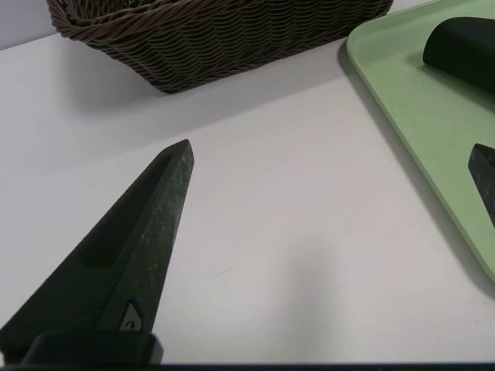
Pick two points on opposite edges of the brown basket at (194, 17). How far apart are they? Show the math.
True size ≈ 24.1 cm
Opposite edges: (52, 23), (358, 23)
Size in pixels = 358 - 52 = 306 px
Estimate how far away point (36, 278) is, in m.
0.254
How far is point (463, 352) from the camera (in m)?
0.199
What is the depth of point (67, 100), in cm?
35.5
